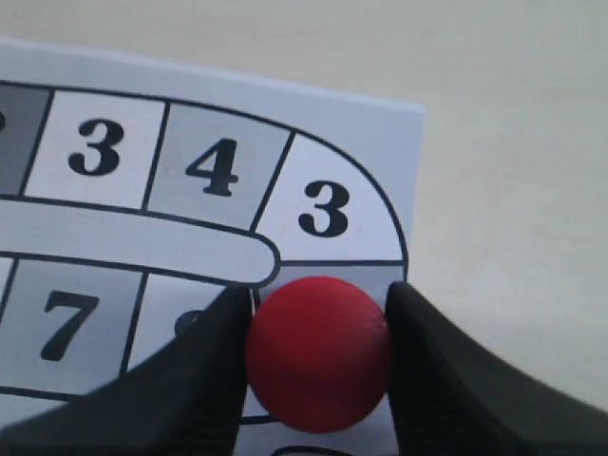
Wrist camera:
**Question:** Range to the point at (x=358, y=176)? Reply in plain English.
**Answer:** The z-distance from the camera to the point at (x=358, y=176) is 0.182 m.

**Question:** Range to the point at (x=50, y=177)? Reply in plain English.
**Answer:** The z-distance from the camera to the point at (x=50, y=177) is 0.177 m.

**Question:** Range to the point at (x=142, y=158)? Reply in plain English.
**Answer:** The z-distance from the camera to the point at (x=142, y=158) is 0.181 m.

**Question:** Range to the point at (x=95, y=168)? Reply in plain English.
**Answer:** The z-distance from the camera to the point at (x=95, y=168) is 0.179 m.

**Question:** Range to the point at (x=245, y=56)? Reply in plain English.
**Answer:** The z-distance from the camera to the point at (x=245, y=56) is 0.194 m.

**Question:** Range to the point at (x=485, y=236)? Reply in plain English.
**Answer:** The z-distance from the camera to the point at (x=485, y=236) is 0.179 m.

